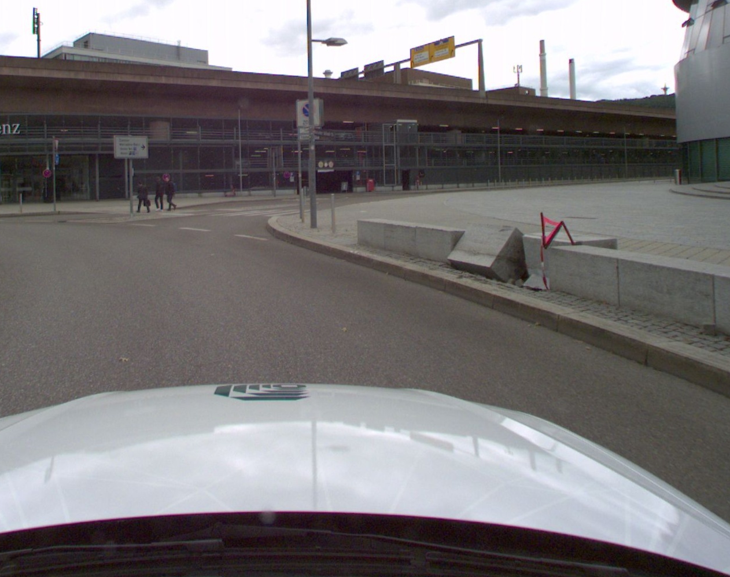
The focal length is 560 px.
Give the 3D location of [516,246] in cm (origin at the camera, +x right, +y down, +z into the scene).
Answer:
(202, -63, 840)

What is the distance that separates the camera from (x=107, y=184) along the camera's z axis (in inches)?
1811

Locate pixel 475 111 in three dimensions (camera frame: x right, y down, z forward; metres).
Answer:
(14.50, -23.31, 76.33)

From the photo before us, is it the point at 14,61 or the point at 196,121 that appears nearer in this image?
the point at 14,61

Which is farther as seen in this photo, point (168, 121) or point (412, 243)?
point (168, 121)

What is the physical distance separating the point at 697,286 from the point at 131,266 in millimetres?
7772

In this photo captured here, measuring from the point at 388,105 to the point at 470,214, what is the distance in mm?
51670

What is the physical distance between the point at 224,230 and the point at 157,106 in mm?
39711

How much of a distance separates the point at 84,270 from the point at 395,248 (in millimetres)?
5456

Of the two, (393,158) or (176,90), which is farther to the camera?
(393,158)

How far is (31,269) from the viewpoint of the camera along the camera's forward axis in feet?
28.9

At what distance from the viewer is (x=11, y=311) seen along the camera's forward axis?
6074 mm

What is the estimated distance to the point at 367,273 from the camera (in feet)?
30.9

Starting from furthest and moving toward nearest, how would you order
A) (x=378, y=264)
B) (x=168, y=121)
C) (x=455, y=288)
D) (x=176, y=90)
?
(x=168, y=121) → (x=176, y=90) → (x=378, y=264) → (x=455, y=288)

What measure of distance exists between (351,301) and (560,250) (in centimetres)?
249

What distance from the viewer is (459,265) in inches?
359

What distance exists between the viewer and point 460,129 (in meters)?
78.5

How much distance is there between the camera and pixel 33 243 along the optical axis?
1230 centimetres

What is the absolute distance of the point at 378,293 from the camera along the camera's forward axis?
7.78 metres

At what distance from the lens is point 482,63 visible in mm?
70145

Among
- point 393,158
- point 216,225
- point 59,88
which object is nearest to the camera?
point 216,225

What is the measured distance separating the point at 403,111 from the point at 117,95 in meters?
34.9

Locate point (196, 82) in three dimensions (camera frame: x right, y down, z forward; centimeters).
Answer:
(-1524, -1815, 4708)
